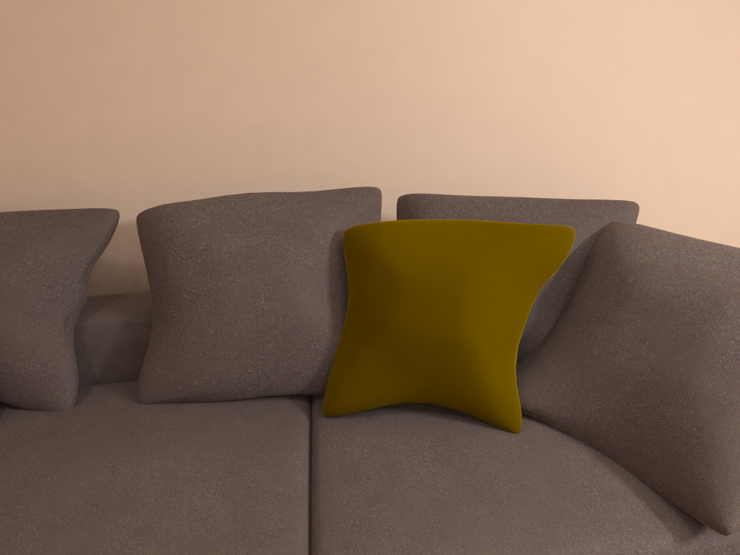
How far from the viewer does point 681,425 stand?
1350 mm

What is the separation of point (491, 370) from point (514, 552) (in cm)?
46

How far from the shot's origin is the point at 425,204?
82.6 inches

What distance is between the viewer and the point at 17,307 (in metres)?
1.91

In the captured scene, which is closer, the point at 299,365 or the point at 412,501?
the point at 412,501

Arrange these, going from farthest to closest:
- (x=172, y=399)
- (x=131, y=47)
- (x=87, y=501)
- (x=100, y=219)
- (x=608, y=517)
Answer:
(x=131, y=47) > (x=100, y=219) > (x=172, y=399) > (x=87, y=501) > (x=608, y=517)

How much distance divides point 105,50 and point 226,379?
125 centimetres

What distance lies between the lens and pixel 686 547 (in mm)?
1270

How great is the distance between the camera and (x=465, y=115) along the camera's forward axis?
2401 mm

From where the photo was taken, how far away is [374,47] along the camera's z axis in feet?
7.54

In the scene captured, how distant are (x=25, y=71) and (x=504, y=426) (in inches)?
77.8

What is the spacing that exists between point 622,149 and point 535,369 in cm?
123

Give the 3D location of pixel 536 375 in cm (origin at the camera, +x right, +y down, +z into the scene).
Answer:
(43, 25, 166)

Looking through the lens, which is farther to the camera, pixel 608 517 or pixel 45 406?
pixel 45 406

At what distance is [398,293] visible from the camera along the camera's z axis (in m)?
1.67

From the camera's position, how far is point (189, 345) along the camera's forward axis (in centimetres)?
185

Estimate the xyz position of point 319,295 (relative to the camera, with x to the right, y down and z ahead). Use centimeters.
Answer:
(-14, 5, 184)

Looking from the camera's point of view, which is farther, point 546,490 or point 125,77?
point 125,77

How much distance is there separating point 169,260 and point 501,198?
1033mm

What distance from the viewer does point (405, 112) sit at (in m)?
2.38

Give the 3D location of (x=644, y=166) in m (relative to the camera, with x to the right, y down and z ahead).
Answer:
(1.08, -0.44, 2.52)

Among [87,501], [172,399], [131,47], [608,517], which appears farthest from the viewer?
[131,47]

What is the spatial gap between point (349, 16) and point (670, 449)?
67.8 inches
